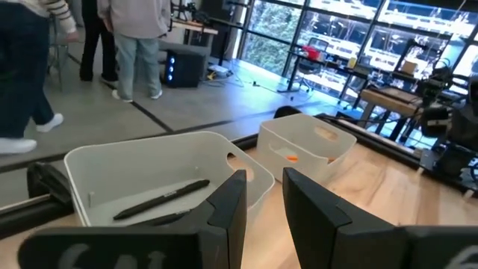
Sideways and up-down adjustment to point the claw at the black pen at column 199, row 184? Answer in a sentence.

It needs 73 mm to the left and 133 mm down.

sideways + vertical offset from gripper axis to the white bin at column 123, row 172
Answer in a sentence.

In gripper coordinates, pointing the fingers straight at the white bin at column 123, row 172 calls for a shift of 155 mm to the left and 85 mm down.

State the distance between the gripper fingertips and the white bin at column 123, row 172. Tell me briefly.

242 mm from the fingertips.

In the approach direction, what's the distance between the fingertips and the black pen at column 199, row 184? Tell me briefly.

217 mm from the fingertips.

